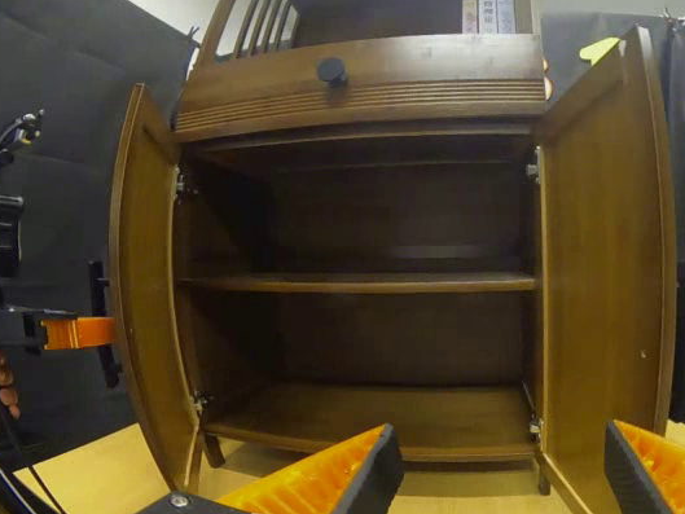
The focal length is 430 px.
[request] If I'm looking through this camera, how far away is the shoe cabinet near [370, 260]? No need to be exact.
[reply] 34 inches
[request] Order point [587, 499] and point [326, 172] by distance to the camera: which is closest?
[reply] point [587, 499]
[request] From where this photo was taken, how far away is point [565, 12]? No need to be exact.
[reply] 43 inches
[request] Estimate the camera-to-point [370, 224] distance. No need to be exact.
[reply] 34 inches
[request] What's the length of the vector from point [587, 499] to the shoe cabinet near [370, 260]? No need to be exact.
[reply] 25 inches
